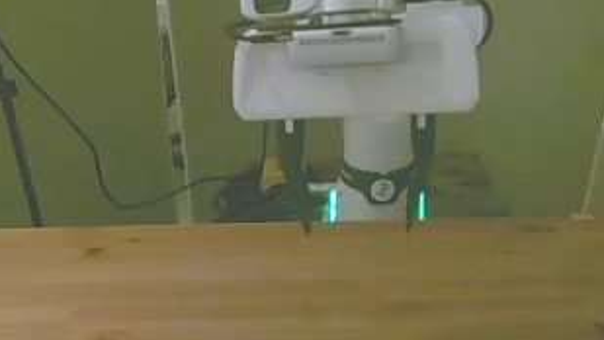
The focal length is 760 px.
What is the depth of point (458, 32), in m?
0.583
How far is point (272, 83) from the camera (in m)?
0.626
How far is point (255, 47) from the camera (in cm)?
61.9
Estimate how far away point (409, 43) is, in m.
0.596
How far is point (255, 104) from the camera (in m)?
0.634
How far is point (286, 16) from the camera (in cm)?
59.6
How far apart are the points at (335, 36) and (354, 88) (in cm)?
4.5
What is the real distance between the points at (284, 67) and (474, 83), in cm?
15.1
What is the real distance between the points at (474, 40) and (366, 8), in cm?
8.7
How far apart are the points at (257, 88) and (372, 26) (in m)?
0.106
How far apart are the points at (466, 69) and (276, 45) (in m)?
0.152
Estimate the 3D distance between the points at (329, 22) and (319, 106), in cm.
6.6
